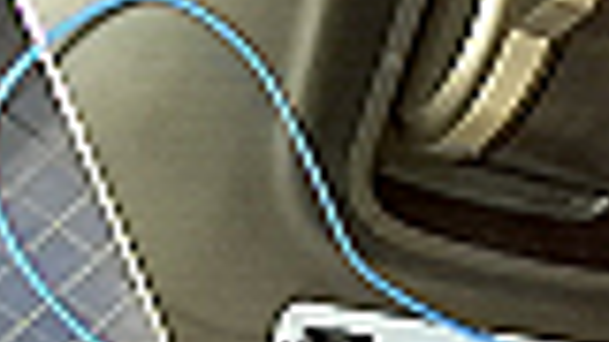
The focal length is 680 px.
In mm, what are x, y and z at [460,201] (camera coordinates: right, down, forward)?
(89, 18, 385)

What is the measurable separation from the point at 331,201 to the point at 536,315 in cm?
14.3

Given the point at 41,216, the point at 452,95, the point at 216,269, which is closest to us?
the point at 452,95

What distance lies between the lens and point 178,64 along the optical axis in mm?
315

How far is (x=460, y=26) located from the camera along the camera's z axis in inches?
10.69

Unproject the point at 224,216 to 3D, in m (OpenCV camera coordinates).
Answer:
(-0.039, 0.023, 0.335)

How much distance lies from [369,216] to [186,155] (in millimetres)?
91

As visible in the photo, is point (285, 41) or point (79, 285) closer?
point (285, 41)

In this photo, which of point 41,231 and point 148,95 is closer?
point 148,95

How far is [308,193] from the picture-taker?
0.339m

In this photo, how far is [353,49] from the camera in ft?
1.058

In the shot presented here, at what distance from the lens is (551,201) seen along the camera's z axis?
1.335 ft

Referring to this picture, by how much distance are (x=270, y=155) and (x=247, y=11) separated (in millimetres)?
67

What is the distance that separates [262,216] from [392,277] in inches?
3.05

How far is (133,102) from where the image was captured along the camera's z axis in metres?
0.316

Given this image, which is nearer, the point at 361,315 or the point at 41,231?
the point at 361,315

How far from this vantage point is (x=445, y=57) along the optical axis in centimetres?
27.7

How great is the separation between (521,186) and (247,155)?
0.571ft

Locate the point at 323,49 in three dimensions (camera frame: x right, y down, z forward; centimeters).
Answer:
(0.9, -5.7, 32.4)

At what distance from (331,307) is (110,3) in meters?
0.180

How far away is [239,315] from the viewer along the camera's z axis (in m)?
0.349

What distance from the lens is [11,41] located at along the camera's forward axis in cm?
60.7

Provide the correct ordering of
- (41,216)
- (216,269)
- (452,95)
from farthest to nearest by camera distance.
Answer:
1. (41,216)
2. (216,269)
3. (452,95)
